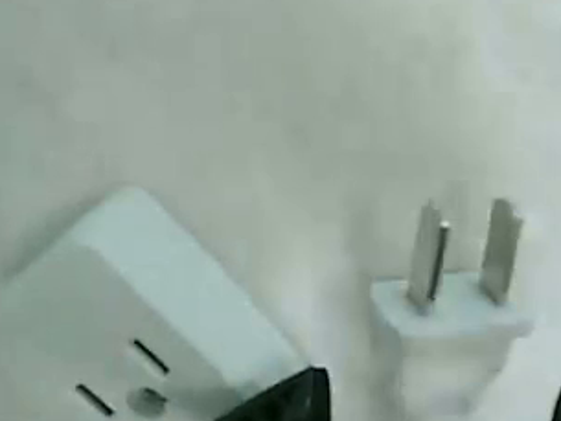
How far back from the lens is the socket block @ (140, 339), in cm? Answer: around 13.5 cm
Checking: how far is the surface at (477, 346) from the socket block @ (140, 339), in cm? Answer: around 5.4 cm
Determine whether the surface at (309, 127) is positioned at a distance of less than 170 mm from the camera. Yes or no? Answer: yes
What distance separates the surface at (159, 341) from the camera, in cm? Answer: around 13.4 cm
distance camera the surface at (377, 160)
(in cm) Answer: around 12.3 cm
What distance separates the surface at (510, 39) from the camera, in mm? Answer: around 115 mm
